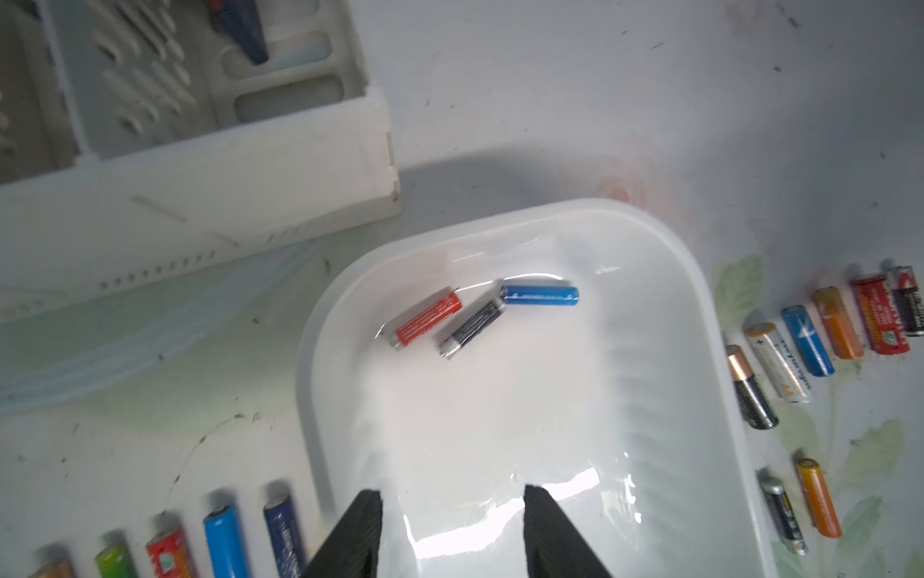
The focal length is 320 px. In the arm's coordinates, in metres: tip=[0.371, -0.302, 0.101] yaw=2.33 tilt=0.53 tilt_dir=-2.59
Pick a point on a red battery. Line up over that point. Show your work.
Red battery: at (168, 550)
Where the gripper would land: (435, 413)
Gap right in the image ≈ -0.130 m
Gap up in the image ≈ -0.057 m
Image right, in the arm's axes = (cos(yaw), sin(yaw)) = (cos(2.33), sin(2.33)) = (-0.688, 0.725)
Image up, in the arm's axes = (-sin(yaw), cos(yaw)) = (-0.725, -0.688)
Move = gap right · image right + gap up · image up = -0.130 · (-0.688, 0.725) + (-0.057) · (-0.725, -0.688) = (0.131, -0.055) m
New position = tip + move = (0.371, -0.302) + (0.131, -0.055) = (0.502, -0.357) m
Length of the move = √(0.131² + (-0.055)²) = 0.142 m
Already lined up (within 0.02 m)? 0.142 ≥ 0.02, so no
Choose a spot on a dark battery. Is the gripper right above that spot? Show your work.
Dark battery: at (277, 510)
Where the gripper would land: (435, 413)
Gap right in the image ≈ -0.079 m
Gap up in the image ≈ -0.041 m
Image right, in the arm's axes = (cos(yaw), sin(yaw)) = (cos(2.33), sin(2.33)) = (-0.688, 0.725)
Image up, in the arm's axes = (-sin(yaw), cos(yaw)) = (-0.725, -0.688)
Move = gap right · image right + gap up · image up = -0.079 · (-0.688, 0.725) + (-0.041) · (-0.725, -0.688) = (0.084, -0.029) m
New position = tip + move = (0.371, -0.302) + (0.084, -0.029) = (0.455, -0.331) m
Length of the move = √(0.084² + (-0.029)²) = 0.089 m
Lined up (within 0.02 m)? 0.089 ≥ 0.02, so no
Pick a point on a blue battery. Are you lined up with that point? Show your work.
Blue battery: at (797, 320)
Where the gripper would land: (435, 413)
Gap right in the image ≈ 0.224 m
Gap up in the image ≈ 0.048 m
Image right, in the arm's axes = (cos(yaw), sin(yaw)) = (cos(2.33), sin(2.33)) = (-0.688, 0.725)
Image up, in the arm's axes = (-sin(yaw), cos(yaw)) = (-0.725, -0.688)
Move = gap right · image right + gap up · image up = 0.224 · (-0.688, 0.725) + 0.048 · (-0.725, -0.688) = (-0.189, 0.129) m
New position = tip + move = (0.371, -0.302) + (-0.189, 0.129) = (0.182, -0.173) m
Length of the move = √((-0.189)² + 0.129²) = 0.229 m
Lined up (within 0.02 m)? 0.229 ≥ 0.02, so no
